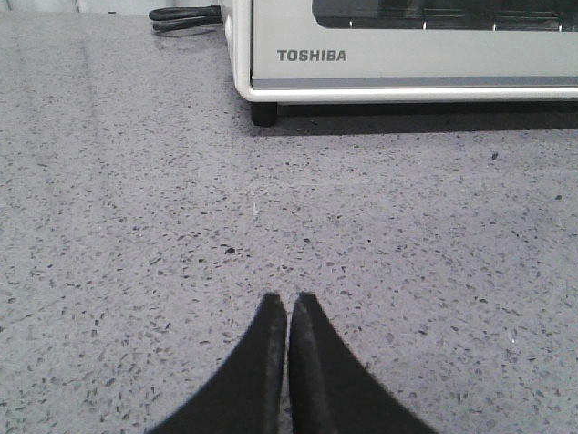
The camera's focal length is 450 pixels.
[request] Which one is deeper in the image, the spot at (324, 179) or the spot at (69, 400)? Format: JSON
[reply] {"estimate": "spot at (324, 179)"}
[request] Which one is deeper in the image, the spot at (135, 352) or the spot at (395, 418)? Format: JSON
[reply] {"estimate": "spot at (135, 352)"}
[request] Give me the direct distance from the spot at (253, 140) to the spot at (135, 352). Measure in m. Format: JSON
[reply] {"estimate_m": 0.156}
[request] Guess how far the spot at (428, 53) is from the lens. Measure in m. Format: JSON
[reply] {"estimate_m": 0.265}
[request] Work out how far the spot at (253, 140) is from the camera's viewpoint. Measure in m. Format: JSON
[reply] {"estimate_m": 0.280}
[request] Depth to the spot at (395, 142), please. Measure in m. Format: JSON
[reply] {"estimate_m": 0.279}
